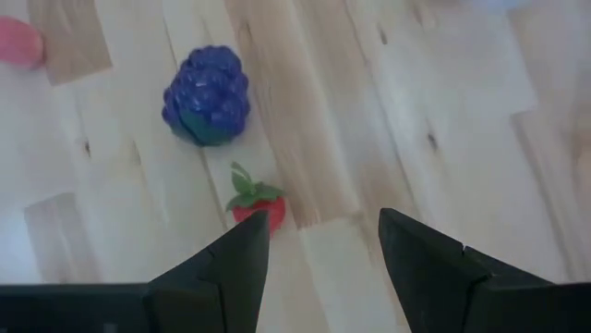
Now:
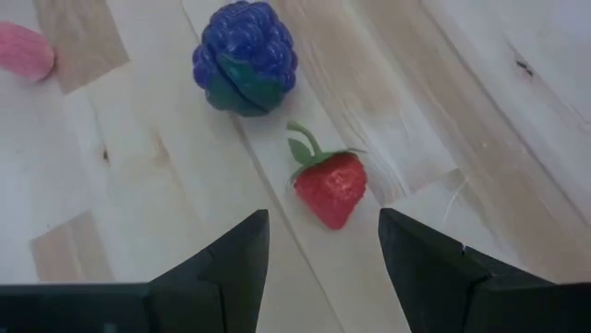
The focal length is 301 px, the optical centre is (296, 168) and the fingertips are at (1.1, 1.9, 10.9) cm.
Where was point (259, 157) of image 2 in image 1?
[213, 175]
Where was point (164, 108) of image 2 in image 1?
[139, 118]
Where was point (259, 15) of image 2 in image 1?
[219, 76]
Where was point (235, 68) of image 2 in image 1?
[191, 120]
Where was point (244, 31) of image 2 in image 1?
[203, 93]
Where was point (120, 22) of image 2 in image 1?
[106, 27]
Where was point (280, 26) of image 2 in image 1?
[239, 80]
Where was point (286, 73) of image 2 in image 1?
[236, 122]
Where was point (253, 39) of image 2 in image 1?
[210, 99]
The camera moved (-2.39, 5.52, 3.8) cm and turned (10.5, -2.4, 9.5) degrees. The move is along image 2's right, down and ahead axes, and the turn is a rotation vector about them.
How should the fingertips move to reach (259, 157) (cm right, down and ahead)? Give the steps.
Match in image 1: (213, 175)
Lens distortion: small
Without the rotation = (213, 175) rotated by (-10.5, 2.4, -9.5) degrees = (231, 243)
Parallax in y = 243 - 157 = 86 px
Pixels from centre = 243 - 168 = 75 px
Depth = (focal length * move down - pixels from centre * move ahead) / parallax = (301 * 5.52 - 75 * 3.8) / 86 = (1661.52 - 285) / 86 = 1376.52 / 86 = 16.0 cm
Right of the camera = (x - centre x) * depth / focal length = (259 - 296) * 16.0 / 301 = -2.0 cm
Down from the camera = (y - centre y) * depth / focal length = (157 - 168) * 16.0 / 301 = -0.6 cm
Offset = (right, down, depth) - fingertips = (-2.0, -0.6, 16.0) - (1.1, 1.9, 10.9) = (-3.1, -2.5, 5.1) cm
Between the fingers? no
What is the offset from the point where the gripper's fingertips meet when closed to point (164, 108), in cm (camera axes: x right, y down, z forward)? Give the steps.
Match in image 1: (139, 118)
Lens distortion: small
Without the rotation = (139, 118) rotated by (-10.5, 2.4, -9.5) degrees = (154, 199)
Parallax in y = 199 - 108 = 91 px
Pixels from centre = 199 - 168 = 31 px
Depth = (focal length * move down - pixels from centre * move ahead) / parallax = (301 * 5.52 - 31 * 3.8) / 91 = (1661.52 - 117.8) / 91 = 1543.72 / 91 = 17.0 cm
Right of the camera = (x - centre x) * depth / focal length = (164 - 296) * 17.0 / 301 = -7.5 cm
Down from the camera = (y - centre y) * depth / focal length = (108 - 168) * 17.0 / 301 = -3.4 cm
Offset = (right, down, depth) - fingertips = (-7.5, -3.4, 17.0) - (1.1, 1.9, 10.9) = (-8.6, -5.3, 6.1) cm
Between the fingers? no
